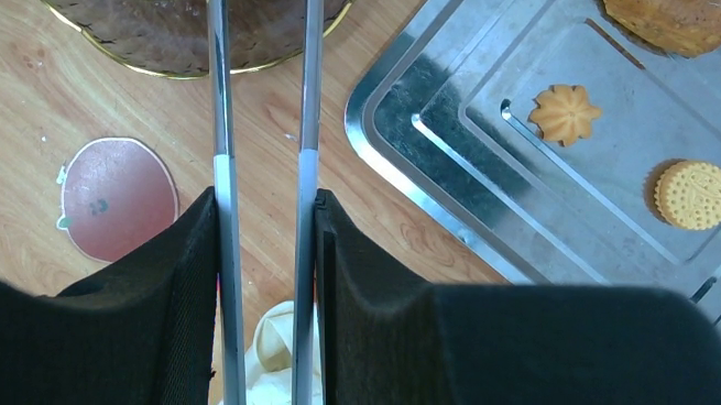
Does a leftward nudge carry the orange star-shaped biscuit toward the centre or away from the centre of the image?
Toward the centre.
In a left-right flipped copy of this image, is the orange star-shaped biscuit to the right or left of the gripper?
Left.
